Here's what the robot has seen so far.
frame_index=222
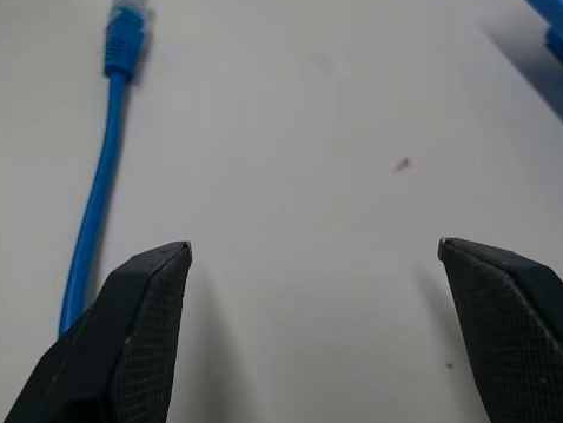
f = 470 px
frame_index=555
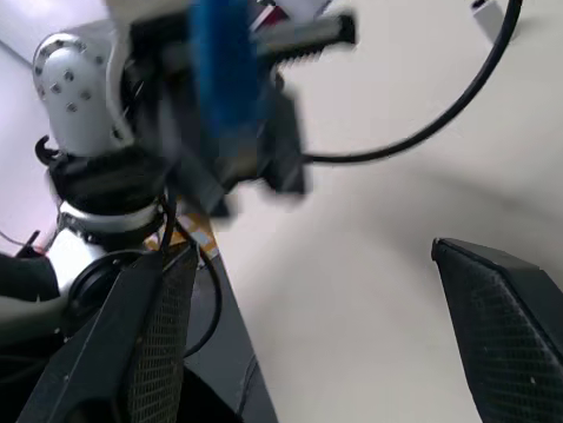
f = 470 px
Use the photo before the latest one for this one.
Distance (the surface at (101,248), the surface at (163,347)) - 5.4 cm
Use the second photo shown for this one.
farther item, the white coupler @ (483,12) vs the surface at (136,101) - the white coupler @ (483,12)
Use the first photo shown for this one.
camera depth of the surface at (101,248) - 12.4 cm
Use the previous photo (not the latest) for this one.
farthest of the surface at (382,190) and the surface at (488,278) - the surface at (382,190)
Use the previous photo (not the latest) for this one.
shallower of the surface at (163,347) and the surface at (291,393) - the surface at (163,347)
